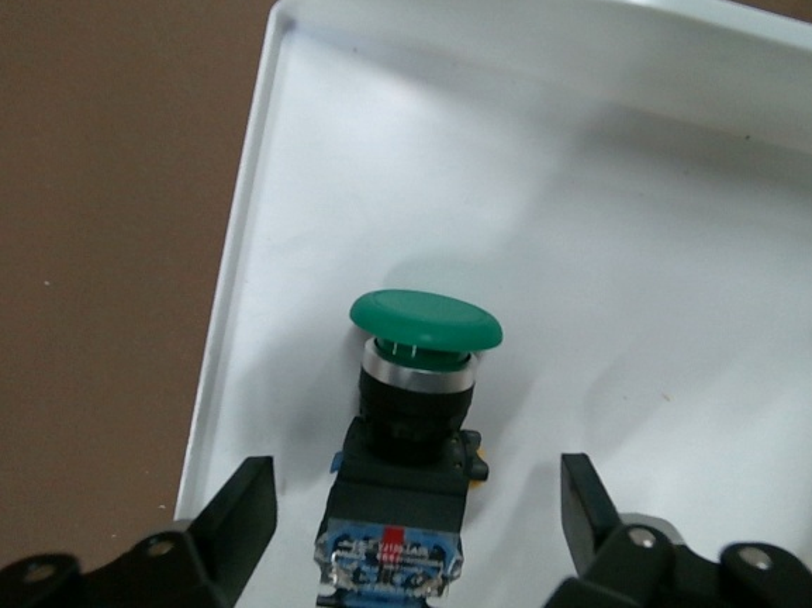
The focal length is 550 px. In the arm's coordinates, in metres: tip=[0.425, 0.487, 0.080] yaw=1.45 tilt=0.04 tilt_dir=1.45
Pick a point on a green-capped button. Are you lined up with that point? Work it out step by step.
Green-capped button: pixel (427, 327)
Spot straight below the gripper: (417, 470)
Error right in the picture ≈ 0.004 m
Error up in the picture ≈ 0.051 m
Picture right, in the arm's axes = (cos(yaw), sin(yaw)) = (cos(1.45), sin(1.45)) = (0.121, 0.993)
Picture up, in the arm's axes = (-sin(yaw), cos(yaw)) = (-0.993, 0.121)
Move = error right × picture right + error up × picture up = 0.004 × (0.121, 0.993) + 0.051 × (-0.993, 0.121) = (-0.050, 0.010) m
Target = tip + move = (0.425, 0.487) + (-0.050, 0.010) = (0.375, 0.497) m
Distance to move = √((-0.050)² + 0.010²) = 0.051 m
Lined up (within 0.02 m)? 0.051 ≥ 0.02, so no
